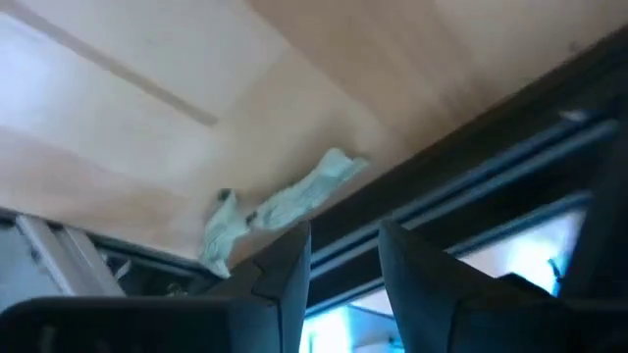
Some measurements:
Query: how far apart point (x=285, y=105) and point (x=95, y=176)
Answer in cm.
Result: Roughly 8.7 centimeters.
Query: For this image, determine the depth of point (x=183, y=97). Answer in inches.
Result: Roughly 4.2 inches.
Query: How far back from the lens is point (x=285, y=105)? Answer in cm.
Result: Roughly 11.4 centimeters.
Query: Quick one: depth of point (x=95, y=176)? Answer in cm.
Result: Roughly 13.2 centimeters.
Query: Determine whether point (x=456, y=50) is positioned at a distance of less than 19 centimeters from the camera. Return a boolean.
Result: True
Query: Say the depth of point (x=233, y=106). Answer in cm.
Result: Roughly 11.2 centimeters.
